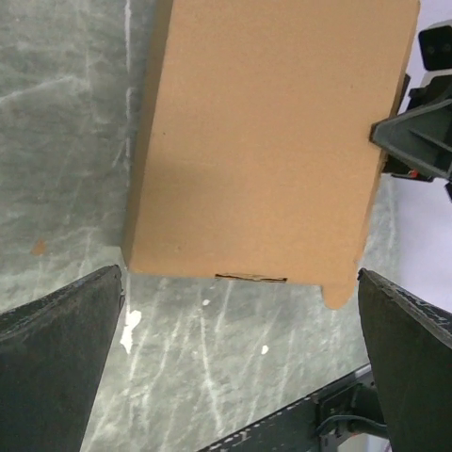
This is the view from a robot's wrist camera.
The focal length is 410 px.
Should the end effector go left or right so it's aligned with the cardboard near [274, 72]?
Right
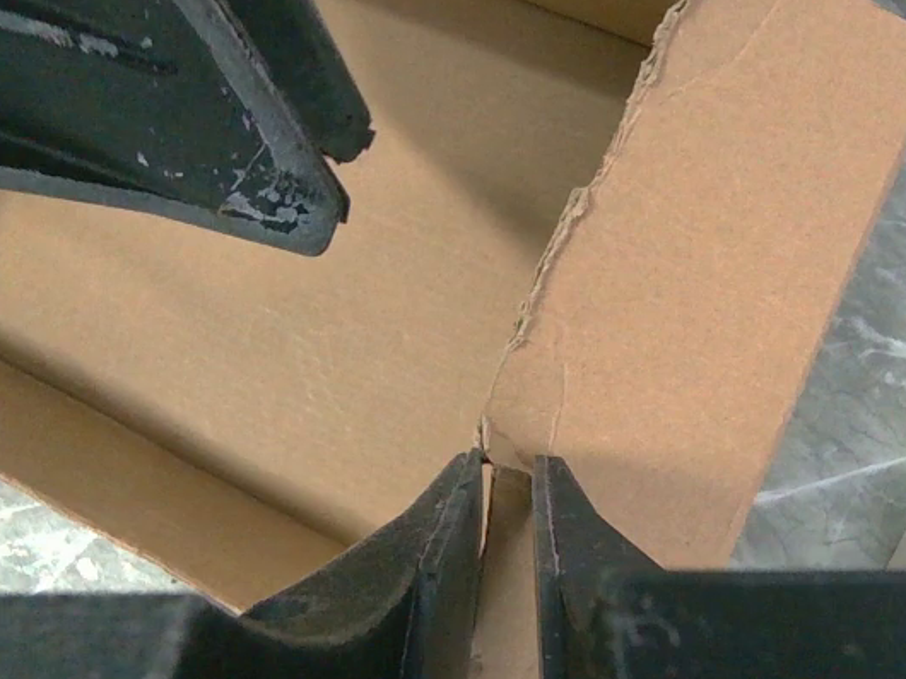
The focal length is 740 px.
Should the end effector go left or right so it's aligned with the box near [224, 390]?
Left
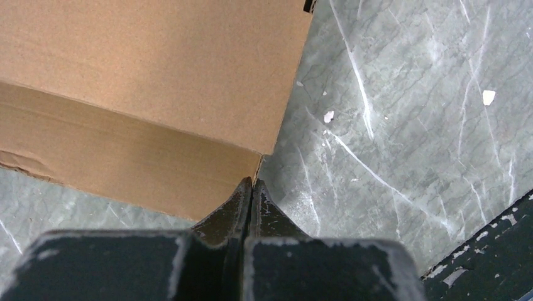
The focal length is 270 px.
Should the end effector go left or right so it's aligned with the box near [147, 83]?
Left
